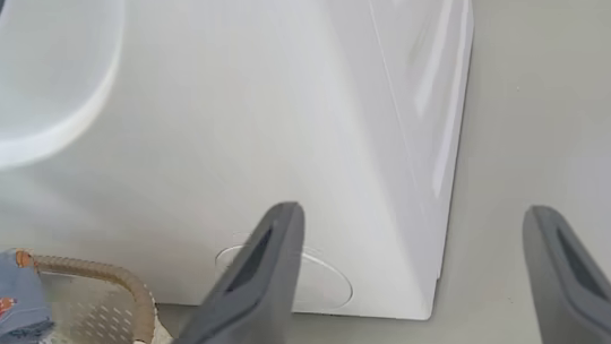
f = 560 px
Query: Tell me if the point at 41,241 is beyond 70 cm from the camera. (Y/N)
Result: N
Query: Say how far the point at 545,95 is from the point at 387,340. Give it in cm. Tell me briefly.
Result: Around 32.1 cm.
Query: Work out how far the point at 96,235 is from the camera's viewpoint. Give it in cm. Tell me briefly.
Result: Looks like 46.3 cm.
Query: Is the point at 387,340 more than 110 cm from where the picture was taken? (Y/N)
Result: N
